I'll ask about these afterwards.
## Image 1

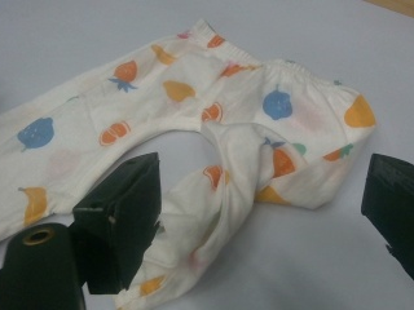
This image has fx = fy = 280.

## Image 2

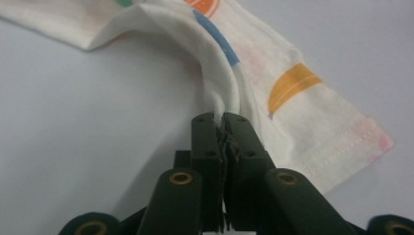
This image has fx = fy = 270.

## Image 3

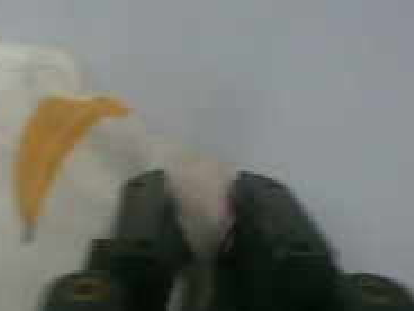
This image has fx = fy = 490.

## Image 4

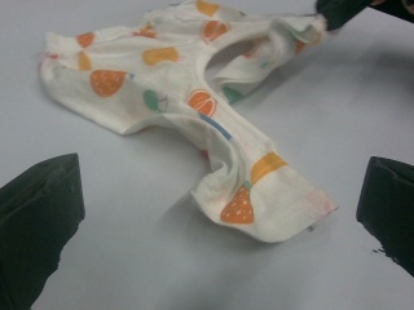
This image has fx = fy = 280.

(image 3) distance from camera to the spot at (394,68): 14.0 centimetres
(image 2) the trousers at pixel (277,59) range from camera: 14.8 centimetres
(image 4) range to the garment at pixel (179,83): 22.7 centimetres
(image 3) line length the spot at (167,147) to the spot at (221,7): 6.2 centimetres
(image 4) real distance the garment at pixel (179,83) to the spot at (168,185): 9.0 centimetres
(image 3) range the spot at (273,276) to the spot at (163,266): 1.7 centimetres
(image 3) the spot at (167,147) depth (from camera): 10.4 centimetres
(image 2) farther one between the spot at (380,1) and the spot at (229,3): The spot at (380,1)
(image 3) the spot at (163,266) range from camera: 7.6 centimetres
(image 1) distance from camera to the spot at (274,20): 32.5 centimetres
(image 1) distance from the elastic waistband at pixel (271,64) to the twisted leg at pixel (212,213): 15.5 centimetres
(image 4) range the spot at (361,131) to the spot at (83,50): 25.7 centimetres
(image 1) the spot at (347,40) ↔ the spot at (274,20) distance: 8.7 centimetres
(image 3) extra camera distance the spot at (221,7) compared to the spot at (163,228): 6.5 centimetres
